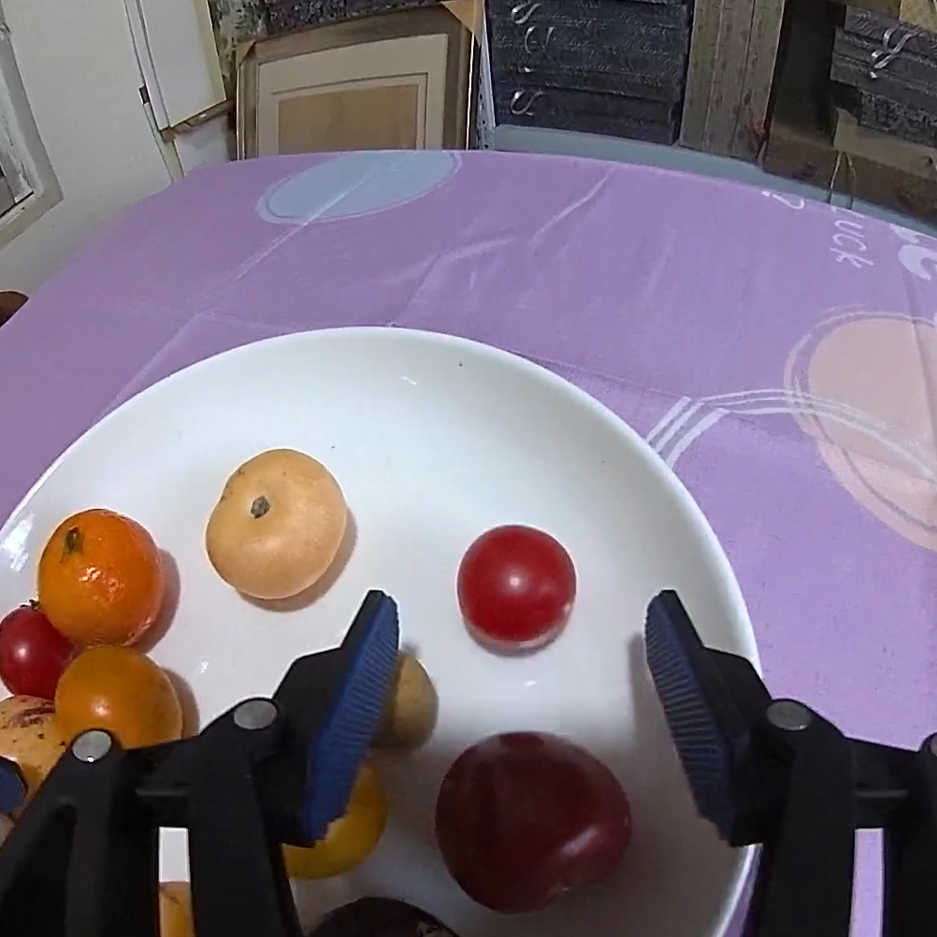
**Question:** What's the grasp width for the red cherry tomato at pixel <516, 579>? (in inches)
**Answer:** 1.2

